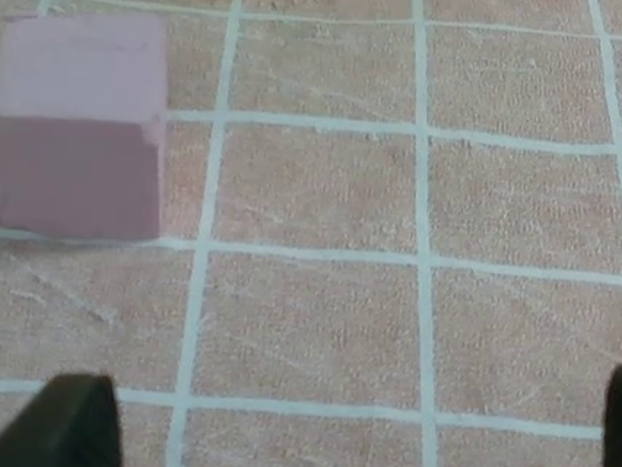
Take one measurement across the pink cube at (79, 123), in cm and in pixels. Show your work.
Physical size: about 4.8 cm
Edge pixels: (79, 16), (79, 238)
Apparent size = 238 - 16 = 222 px
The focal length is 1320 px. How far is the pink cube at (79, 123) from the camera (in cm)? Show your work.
Distance from the camera = focal length * physical size / apparent size = 1320 * 4.8 / 222 = 28.5 cm
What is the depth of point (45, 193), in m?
0.279
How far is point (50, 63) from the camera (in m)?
0.274
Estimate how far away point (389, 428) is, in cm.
25.5
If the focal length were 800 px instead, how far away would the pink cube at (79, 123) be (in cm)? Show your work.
Distance from the camera = focal length * physical size / apparent size = 800 * 4.8 / 222 = 17.3 cm
